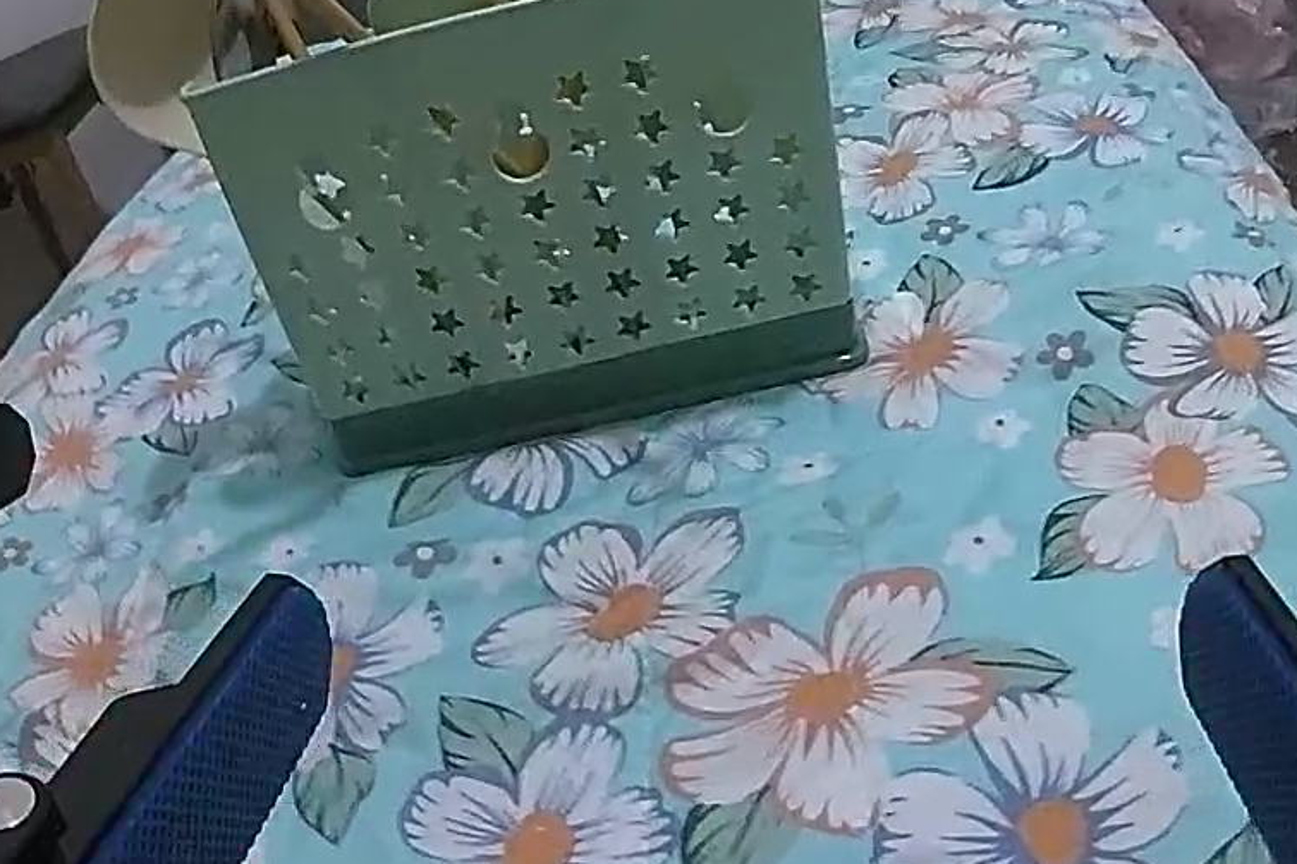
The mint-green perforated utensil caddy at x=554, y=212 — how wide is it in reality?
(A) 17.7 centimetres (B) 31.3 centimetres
A
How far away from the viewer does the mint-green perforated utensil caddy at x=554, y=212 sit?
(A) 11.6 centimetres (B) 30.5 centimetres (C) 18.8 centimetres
B
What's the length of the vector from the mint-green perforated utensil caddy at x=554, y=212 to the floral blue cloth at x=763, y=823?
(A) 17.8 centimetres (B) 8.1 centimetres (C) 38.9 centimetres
A
